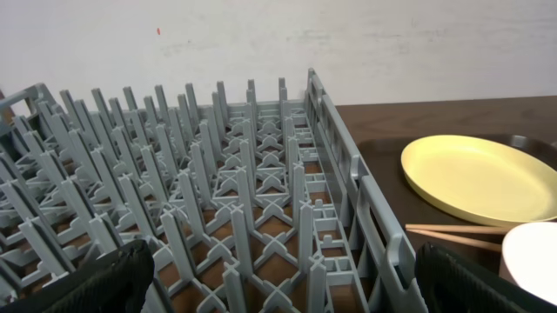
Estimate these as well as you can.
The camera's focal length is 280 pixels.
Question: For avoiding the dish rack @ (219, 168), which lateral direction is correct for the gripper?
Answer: right

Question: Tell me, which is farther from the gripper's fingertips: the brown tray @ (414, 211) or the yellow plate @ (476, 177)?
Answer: yellow plate

